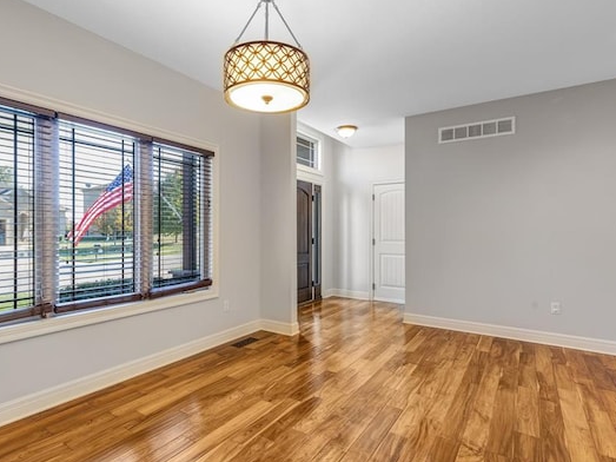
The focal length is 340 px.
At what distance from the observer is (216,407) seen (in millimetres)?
2416

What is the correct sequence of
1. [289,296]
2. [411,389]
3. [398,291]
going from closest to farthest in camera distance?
[411,389]
[289,296]
[398,291]

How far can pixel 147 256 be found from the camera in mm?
3108

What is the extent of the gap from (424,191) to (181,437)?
3.93 meters

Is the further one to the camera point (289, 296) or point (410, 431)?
point (289, 296)

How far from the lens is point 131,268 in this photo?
3016 millimetres

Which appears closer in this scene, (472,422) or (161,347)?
(472,422)

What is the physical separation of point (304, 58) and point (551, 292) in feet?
12.4

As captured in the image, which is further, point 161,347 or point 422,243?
point 422,243

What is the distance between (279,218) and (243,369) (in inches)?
71.4

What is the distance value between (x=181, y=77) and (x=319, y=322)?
3.42 metres

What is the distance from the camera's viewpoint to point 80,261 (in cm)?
262

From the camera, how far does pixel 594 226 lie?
12.3ft

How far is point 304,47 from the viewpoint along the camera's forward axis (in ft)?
9.58

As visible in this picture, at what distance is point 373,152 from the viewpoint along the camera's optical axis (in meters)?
6.30

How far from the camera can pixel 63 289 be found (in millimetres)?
2515

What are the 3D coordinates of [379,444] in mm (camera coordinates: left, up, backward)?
(-421, -1269, -2040)

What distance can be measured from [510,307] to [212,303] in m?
3.44

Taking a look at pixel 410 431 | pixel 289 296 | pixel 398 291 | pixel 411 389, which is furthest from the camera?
pixel 398 291

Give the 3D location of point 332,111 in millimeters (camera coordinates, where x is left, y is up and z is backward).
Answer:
(-303, 1520, -4428)

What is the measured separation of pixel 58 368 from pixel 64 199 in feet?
4.06

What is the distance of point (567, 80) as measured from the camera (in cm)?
371

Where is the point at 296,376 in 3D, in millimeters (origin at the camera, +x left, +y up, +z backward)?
(108, -1257, -2947)
